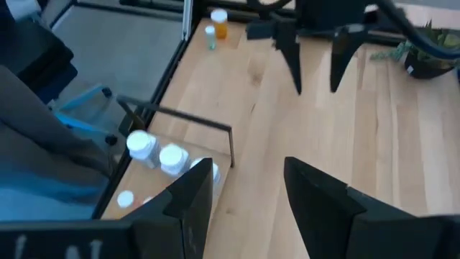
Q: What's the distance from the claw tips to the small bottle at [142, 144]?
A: around 34.0 cm
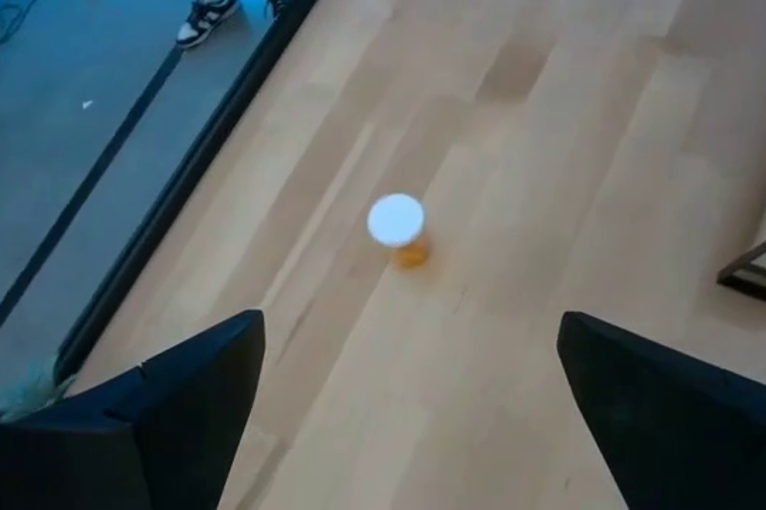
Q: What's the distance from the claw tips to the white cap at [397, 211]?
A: around 26.4 cm
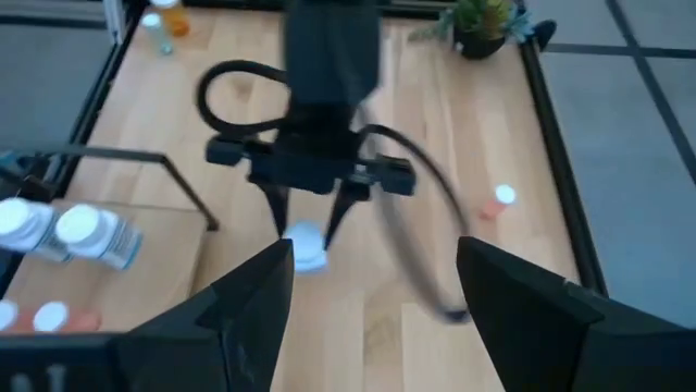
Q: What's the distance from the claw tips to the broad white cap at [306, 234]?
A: around 23.7 cm
